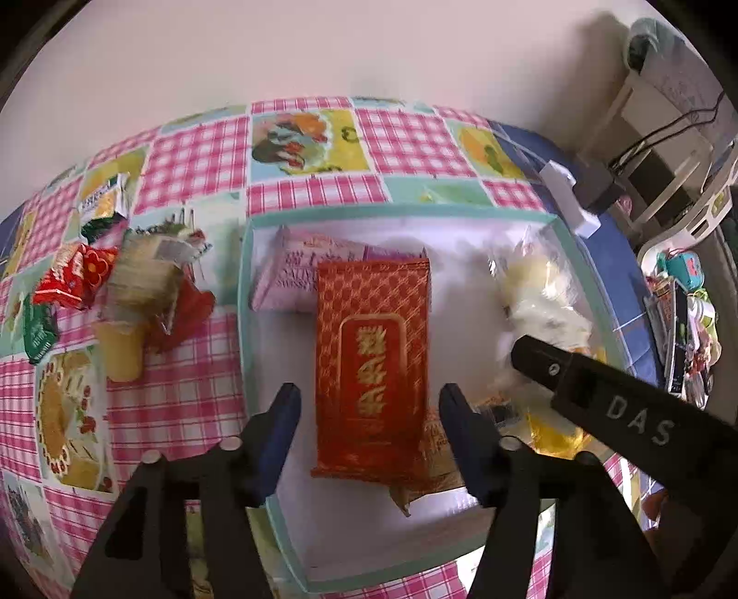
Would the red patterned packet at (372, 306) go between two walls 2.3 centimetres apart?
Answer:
no
